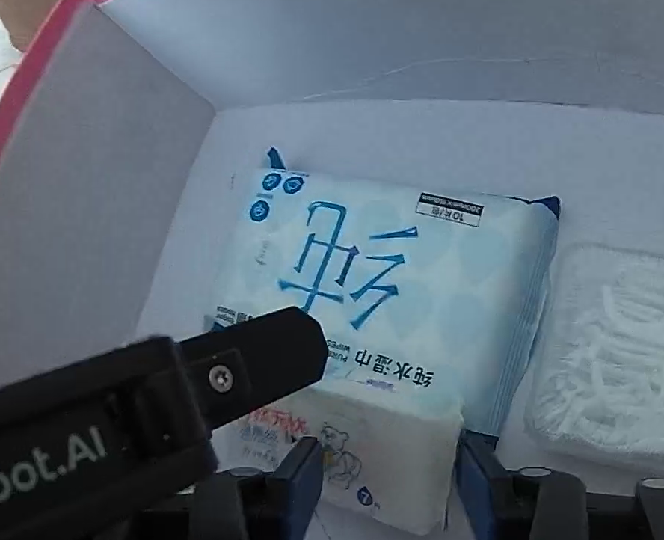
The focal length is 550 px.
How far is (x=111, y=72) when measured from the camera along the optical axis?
0.20 metres

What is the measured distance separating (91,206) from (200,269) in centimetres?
5.3

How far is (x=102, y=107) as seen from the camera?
0.670ft

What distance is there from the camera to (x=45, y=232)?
192 mm

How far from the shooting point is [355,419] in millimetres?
159

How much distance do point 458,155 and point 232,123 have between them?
0.11 m

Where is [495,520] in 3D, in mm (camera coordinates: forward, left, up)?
(86, -28, -43)

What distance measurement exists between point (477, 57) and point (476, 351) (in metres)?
0.10

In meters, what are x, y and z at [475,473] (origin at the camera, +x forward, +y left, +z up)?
(0.106, -0.029, -0.041)

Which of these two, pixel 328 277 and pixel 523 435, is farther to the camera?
pixel 328 277

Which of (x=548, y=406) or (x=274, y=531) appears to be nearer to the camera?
(x=274, y=531)

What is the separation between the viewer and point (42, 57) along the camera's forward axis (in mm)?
180

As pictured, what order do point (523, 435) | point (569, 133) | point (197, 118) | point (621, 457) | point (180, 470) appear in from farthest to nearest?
point (197, 118), point (569, 133), point (523, 435), point (621, 457), point (180, 470)

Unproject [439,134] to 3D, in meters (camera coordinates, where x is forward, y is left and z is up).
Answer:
(0.195, -0.038, 0.049)

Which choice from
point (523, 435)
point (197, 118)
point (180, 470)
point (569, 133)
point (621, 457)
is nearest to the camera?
point (180, 470)

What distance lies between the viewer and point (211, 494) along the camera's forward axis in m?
0.09

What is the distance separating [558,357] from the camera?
5.44 inches

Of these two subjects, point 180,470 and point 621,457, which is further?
point 621,457

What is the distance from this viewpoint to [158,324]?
0.746ft

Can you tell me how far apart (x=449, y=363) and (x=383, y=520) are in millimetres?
51

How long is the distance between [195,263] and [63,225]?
5.9cm

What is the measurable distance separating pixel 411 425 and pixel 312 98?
0.14 m

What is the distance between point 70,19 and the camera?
185 millimetres
